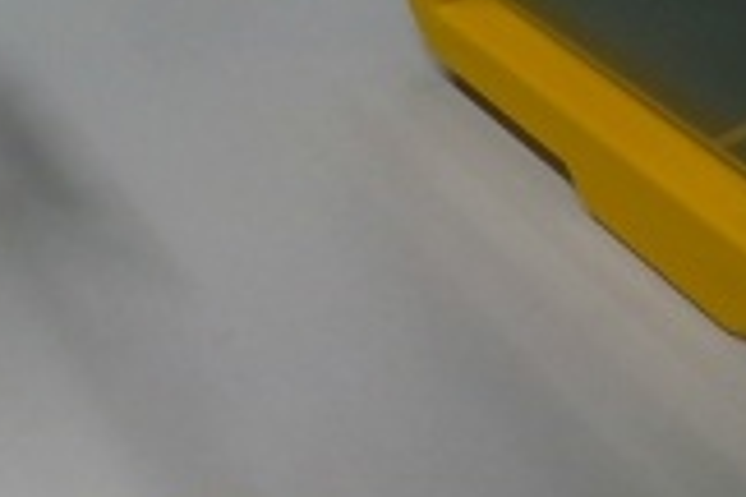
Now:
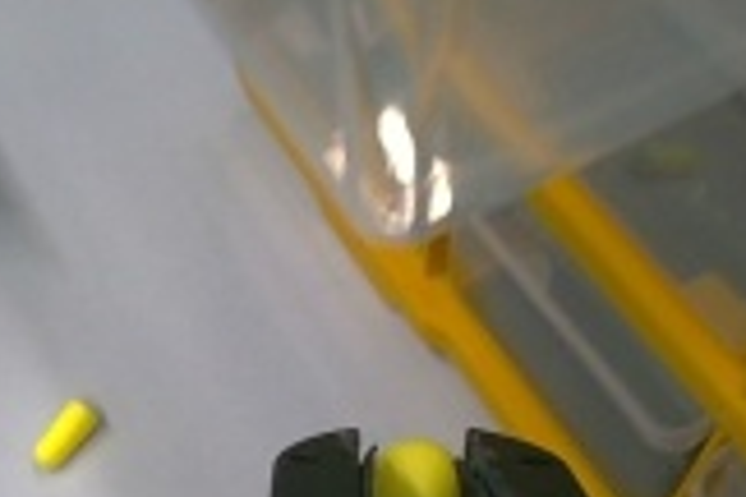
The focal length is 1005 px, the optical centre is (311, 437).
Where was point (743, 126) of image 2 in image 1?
out of view
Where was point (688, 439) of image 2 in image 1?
out of view
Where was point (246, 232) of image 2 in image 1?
[459, 230]
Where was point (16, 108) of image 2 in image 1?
[82, 82]
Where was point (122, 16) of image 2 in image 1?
out of view
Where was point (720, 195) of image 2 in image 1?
out of view
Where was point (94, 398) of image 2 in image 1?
out of view
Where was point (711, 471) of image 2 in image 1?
out of view
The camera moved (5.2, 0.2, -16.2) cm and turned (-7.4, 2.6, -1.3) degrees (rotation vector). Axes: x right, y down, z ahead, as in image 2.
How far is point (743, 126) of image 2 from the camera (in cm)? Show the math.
Same point in image 1: out of view, so can't triangulate
Estimated depth ≈ 17.8 cm
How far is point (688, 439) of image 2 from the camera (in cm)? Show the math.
Same point in image 1: out of view, so can't triangulate
Estimated depth ≈ 22.9 cm
